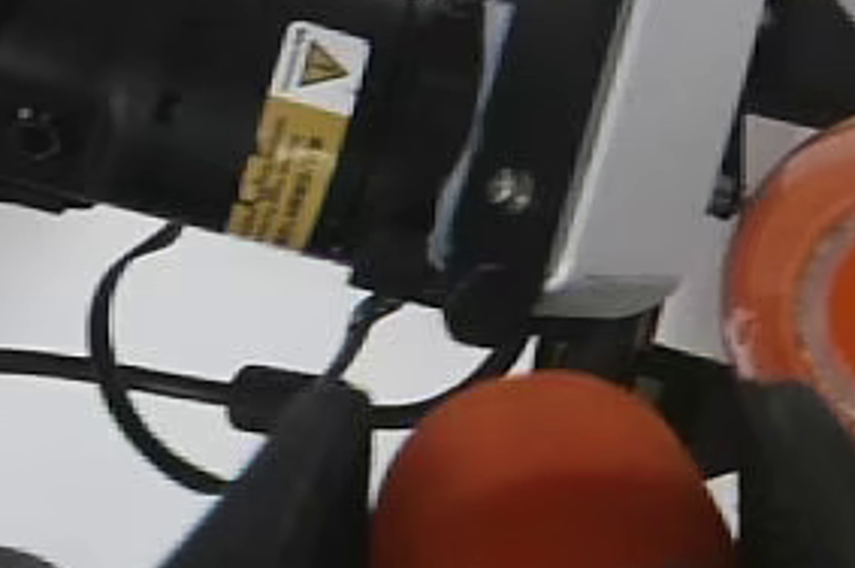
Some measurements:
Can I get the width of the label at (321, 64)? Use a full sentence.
The label at (321, 64) is approximately 1.5cm in width.
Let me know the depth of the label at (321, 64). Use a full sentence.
Seen from the camera, the label at (321, 64) lies at a depth of 27.0cm.
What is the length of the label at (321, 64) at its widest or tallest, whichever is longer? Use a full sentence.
Lengthwise, the label at (321, 64) comes in at around 4.3cm.
